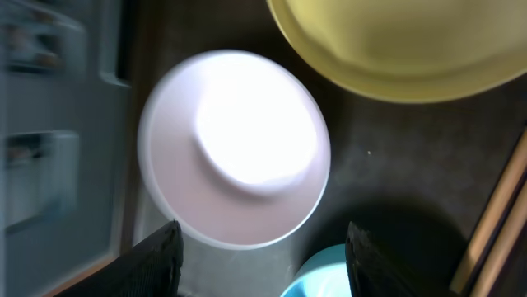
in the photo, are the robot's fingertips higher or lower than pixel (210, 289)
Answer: The robot's fingertips are higher in the photo.
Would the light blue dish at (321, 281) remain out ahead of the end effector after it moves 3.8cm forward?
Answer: Yes.
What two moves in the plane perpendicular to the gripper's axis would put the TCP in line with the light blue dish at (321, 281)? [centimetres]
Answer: Move the gripper 4.7cm right and 11.2cm down.
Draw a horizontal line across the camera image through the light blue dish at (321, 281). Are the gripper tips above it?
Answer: Yes.
